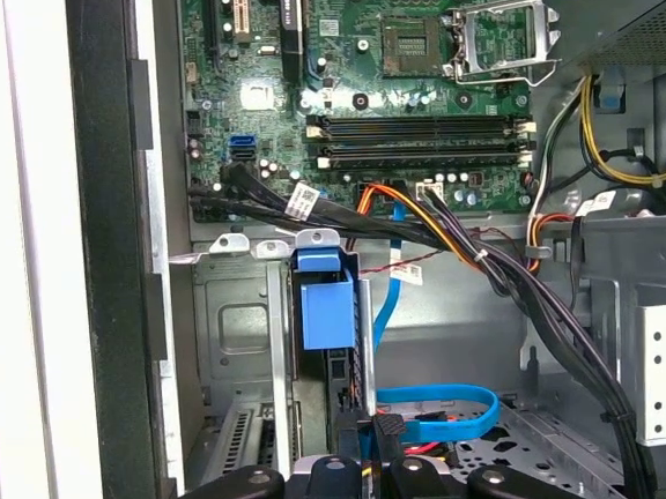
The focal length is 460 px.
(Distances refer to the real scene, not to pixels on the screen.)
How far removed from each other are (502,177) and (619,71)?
0.109 metres

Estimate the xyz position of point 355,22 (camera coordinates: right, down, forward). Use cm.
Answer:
(1.6, -15.9, 32.3)

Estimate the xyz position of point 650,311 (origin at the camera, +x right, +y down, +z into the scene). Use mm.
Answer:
(134, 26, 190)

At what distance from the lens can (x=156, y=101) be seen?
0.544 ft

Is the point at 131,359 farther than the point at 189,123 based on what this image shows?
No

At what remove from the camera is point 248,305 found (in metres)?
0.332

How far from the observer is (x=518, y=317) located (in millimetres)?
356

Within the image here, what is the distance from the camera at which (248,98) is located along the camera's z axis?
0.316 metres

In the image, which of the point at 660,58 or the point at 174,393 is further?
the point at 660,58

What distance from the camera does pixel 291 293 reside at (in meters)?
0.186

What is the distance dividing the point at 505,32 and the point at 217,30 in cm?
20.4

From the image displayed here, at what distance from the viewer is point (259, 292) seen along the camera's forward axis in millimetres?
333

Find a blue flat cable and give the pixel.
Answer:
[443, 430]

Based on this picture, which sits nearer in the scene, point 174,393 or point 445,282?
point 174,393

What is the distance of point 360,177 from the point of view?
1.052 ft

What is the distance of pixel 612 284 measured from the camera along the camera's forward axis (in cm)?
25.8

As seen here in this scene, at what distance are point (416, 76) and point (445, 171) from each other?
0.070 metres

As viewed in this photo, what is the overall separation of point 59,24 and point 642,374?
264mm
